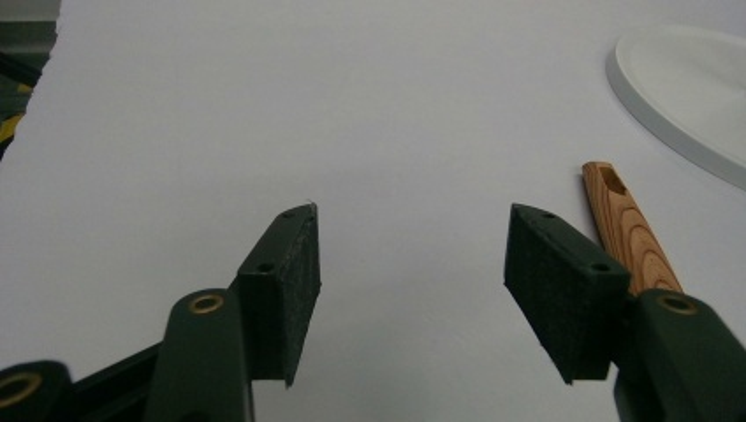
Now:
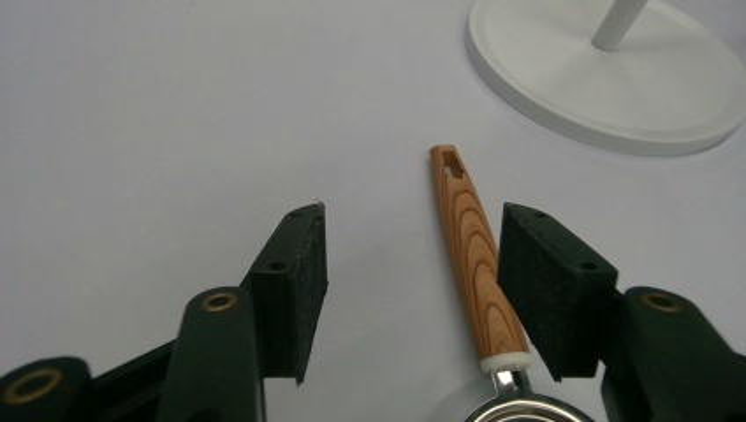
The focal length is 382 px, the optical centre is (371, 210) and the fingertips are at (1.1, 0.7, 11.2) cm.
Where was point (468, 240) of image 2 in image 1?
[642, 257]
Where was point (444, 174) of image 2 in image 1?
[604, 190]
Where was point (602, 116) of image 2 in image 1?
out of view
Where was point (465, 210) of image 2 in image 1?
[634, 226]
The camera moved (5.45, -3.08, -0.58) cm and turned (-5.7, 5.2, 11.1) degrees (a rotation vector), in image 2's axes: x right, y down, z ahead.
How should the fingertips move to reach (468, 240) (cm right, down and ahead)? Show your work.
Match in image 1: (642, 257)
Lens distortion: small
Without the rotation = (642, 257) rotated by (5.7, -5.2, -11.1) degrees = (593, 171)
Parallax in x = 593 - 468 = 125 px
Pixels from centre = 593 - 371 = 222 px
Depth = (focal length * move right - pixels from centre * move ahead) / parallax = (382 * 5.45 - 222 * (-0.58)) / 125 = (2081.9 - (-128.76)) / 125 = 2210.66 / 125 = 17.7 cm
Right of the camera = (x - centre x) * depth / focal length = (468 - 371) * 17.7 / 382 = 4.5 cm
Down from the camera = (y - centre y) * depth / focal length = (240 - 210) * 17.7 / 382 = 1.4 cm
From the fingertips = (right, down, depth) - fingertips = (4.5, 1.4, 17.7) - (1.1, 0.7, 11.2) = (3.4, 0.7, 6.5) cm
Between the fingers? no
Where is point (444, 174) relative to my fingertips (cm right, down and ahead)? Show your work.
Match in image 1: (604, 190)
Lens distortion: small
Without the rotation = (604, 190) rotated by (5.7, -5.2, -11.1) degrees = (551, 114)
Parallax in x = 551 - 444 = 107 px
Pixels from centre = 551 - 371 = 180 px
Depth = (focal length * move right - pixels from centre * move ahead) / parallax = (382 * 5.45 - 180 * (-0.58)) / 107 = (2081.9 - (-104.4)) / 107 = 2186.3 / 107 = 20.4 cm
Right of the camera = (x - centre x) * depth / focal length = (444 - 371) * 20.4 / 382 = 3.9 cm
Down from the camera = (y - centre y) * depth / focal length = (174 - 210) * 20.4 / 382 = -1.9 cm
From the fingertips = (right, down, depth) - fingertips = (3.9, -1.9, 20.4) - (1.1, 0.7, 11.2) = (2.8, -2.6, 9.2) cm
Between the fingers? no
